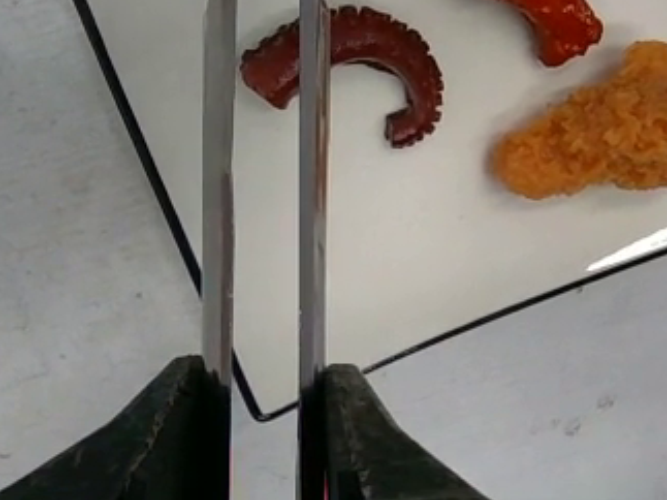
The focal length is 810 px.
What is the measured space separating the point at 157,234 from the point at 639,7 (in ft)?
0.546

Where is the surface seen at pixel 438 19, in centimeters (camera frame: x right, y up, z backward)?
(3.1, 6.9, -24.9)

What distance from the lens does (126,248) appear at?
0.847 feet

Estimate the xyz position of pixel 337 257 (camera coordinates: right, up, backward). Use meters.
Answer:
(0.001, -0.002, -0.261)

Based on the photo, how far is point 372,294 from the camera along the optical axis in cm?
26.7

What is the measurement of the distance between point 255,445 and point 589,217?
0.139 m

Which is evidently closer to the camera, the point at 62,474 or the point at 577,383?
the point at 62,474

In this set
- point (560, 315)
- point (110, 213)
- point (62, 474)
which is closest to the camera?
point (62, 474)

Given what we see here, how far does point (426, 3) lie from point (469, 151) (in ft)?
0.156

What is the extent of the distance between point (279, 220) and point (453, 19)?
0.080 m

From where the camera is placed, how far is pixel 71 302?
0.259 meters

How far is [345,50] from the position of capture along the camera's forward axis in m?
0.234

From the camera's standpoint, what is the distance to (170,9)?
0.233 meters

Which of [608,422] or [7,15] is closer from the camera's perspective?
[7,15]

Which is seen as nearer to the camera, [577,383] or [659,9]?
[659,9]

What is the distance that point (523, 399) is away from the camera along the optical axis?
0.302m

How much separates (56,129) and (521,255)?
6.07 inches

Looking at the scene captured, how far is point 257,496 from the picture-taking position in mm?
293

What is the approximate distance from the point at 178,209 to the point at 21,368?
0.078m

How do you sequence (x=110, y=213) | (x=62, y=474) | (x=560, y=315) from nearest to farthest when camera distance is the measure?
(x=62, y=474) → (x=110, y=213) → (x=560, y=315)

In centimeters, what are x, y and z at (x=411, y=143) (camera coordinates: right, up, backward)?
(2.4, 3.2, -25.2)

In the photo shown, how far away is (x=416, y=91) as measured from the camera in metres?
0.245

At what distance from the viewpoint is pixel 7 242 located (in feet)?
0.822
